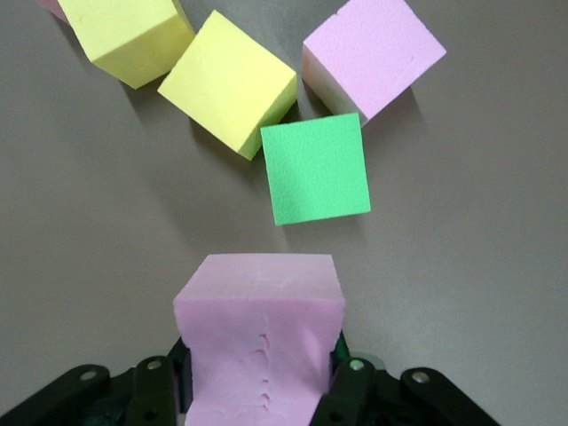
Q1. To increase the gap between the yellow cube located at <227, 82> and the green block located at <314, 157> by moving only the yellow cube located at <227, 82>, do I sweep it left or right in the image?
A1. Left.

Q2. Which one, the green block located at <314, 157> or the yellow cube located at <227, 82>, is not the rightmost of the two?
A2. The yellow cube.

